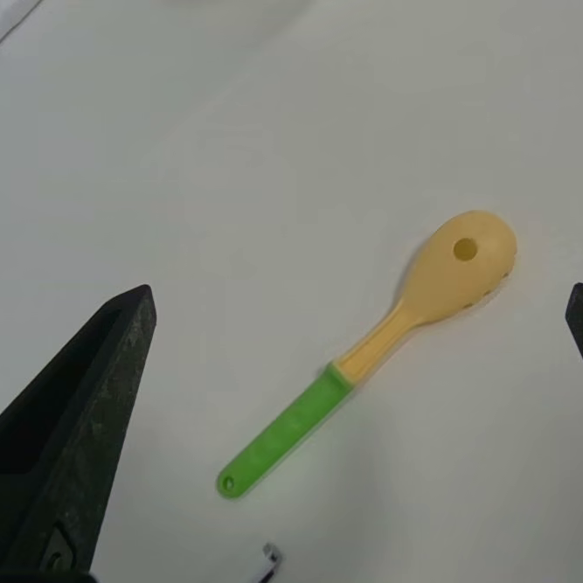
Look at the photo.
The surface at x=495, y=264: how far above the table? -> around 1.7 cm
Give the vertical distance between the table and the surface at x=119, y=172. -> around 0.0 cm
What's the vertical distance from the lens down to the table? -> around 25.2 cm
